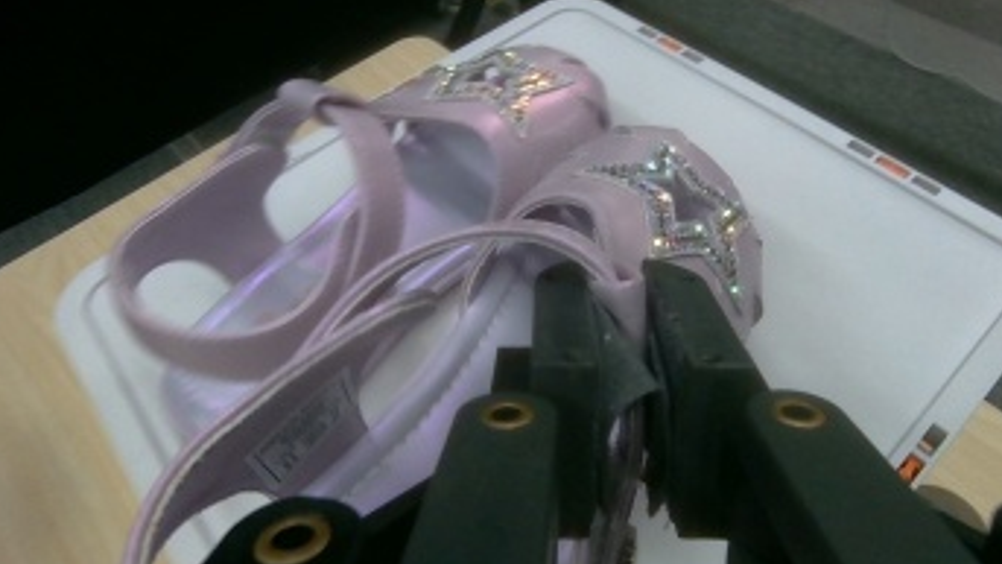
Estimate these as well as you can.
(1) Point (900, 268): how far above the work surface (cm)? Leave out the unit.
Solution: 15.7
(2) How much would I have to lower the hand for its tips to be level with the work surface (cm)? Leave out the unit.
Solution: 25.2
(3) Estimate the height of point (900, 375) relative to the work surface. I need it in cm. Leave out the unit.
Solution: 15.9
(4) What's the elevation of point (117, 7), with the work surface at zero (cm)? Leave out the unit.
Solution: 8.2
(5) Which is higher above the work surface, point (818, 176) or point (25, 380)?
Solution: point (818, 176)
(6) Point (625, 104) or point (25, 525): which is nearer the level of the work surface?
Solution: point (25, 525)
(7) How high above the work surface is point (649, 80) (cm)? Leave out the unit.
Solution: 15.5
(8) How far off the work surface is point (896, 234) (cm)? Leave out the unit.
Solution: 15.7
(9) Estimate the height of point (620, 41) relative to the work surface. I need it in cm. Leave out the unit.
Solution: 15.4
